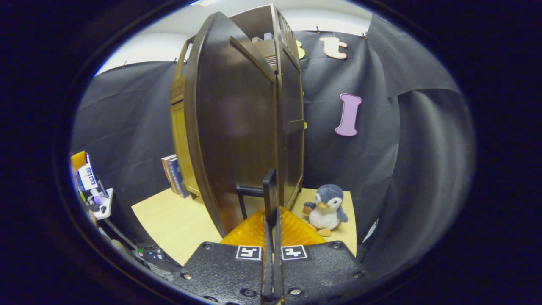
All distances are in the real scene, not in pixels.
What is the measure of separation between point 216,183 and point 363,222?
1.19m

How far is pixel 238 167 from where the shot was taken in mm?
184

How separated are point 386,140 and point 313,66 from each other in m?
0.72

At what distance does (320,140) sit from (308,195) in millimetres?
397

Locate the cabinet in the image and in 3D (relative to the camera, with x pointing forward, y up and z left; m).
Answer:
[237,139], at (0.181, 0.026, 0.048)

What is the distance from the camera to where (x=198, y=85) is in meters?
0.10

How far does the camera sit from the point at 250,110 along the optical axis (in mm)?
207

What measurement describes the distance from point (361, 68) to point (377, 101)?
11.26 inches

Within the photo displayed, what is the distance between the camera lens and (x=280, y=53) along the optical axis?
285 millimetres

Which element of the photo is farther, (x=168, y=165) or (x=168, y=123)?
(x=168, y=123)

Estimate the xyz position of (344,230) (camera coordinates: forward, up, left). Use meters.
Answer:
(0.408, -0.340, -0.293)

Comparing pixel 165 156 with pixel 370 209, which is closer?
pixel 370 209

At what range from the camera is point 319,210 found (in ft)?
1.41

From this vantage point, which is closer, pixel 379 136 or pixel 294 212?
pixel 294 212

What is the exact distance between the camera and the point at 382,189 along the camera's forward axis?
2.194 ft

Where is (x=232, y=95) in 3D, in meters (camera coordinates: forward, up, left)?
(0.159, 0.091, 0.053)

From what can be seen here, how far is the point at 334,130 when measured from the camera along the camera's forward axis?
77.3 centimetres

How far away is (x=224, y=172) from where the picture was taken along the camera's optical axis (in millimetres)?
156
